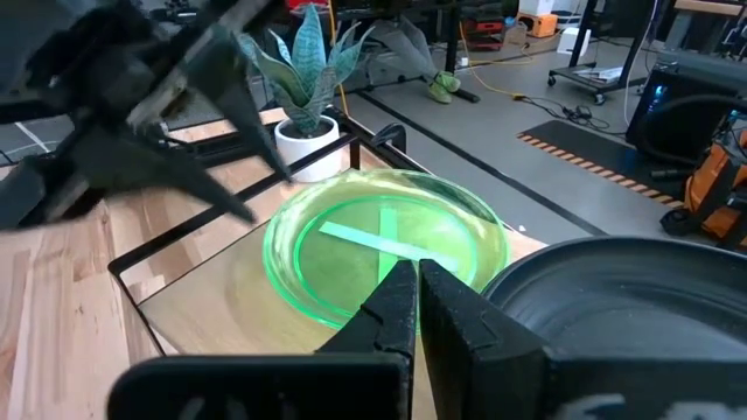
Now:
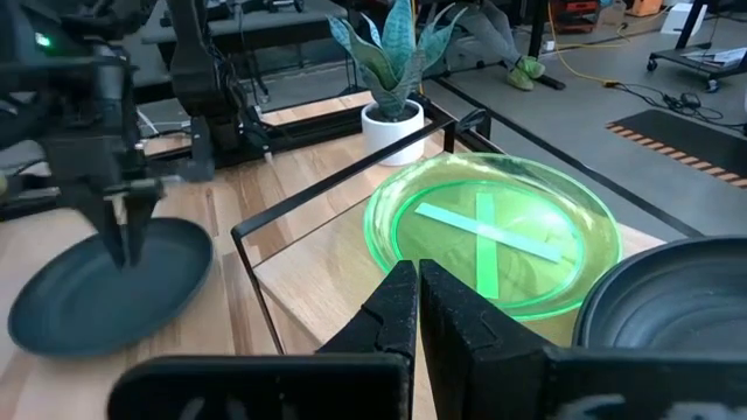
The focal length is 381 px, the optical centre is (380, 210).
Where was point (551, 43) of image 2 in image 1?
[465, 60]
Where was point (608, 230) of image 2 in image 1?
[497, 237]
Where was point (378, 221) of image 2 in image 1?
[278, 243]
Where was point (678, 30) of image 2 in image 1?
[570, 51]
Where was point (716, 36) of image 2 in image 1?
[598, 57]
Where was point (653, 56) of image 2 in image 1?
[551, 73]
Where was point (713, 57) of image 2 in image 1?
[598, 75]
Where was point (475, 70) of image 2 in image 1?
[397, 84]
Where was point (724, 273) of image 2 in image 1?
[591, 271]
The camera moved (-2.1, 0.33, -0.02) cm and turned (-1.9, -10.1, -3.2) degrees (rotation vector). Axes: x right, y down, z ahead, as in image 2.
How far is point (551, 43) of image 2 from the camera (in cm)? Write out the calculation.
In image 1: (465, 60)
Lens distortion: small
Without the rotation = (465, 60) rotated by (1.9, 10.1, 3.2) degrees = (550, 43)
Parallax in x = 550 − 551 = -1 px, too small to triangulate
Depth by eye ≈ 356.1 cm
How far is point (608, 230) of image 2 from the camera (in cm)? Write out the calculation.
In image 1: (497, 237)
Lens distortion: small
Without the rotation = (497, 237) rotated by (1.9, 10.1, 3.2) degrees = (574, 235)
Parallax in x = 574 − 608 = -34 px
Pixels from centre = 574 − 380 = 194 px
Depth = (focal length × move right − pixels from centre × move ahead) ÷ parallax = (381 × (-2.1) − 194 × (-0.02)) ÷ (-34) = (-800.1 − (-3.88)) ÷ (-34) = -796.22 ÷ (-34) = 23.4 cm
